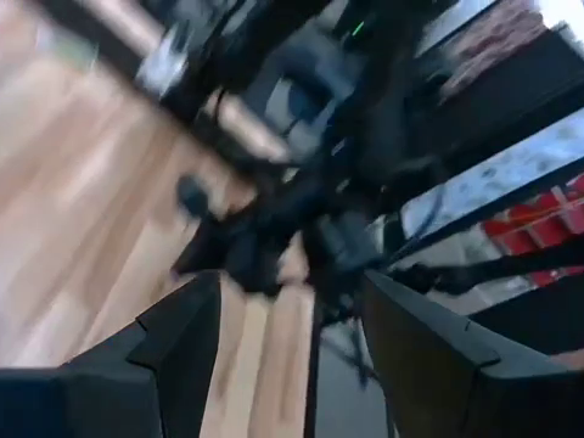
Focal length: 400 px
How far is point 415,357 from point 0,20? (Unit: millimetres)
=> It comes to 608 mm.
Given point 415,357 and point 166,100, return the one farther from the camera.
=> Point 166,100, by depth.
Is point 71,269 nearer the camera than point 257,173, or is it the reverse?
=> Point 71,269.
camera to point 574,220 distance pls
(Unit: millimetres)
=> Close to 4853 mm.
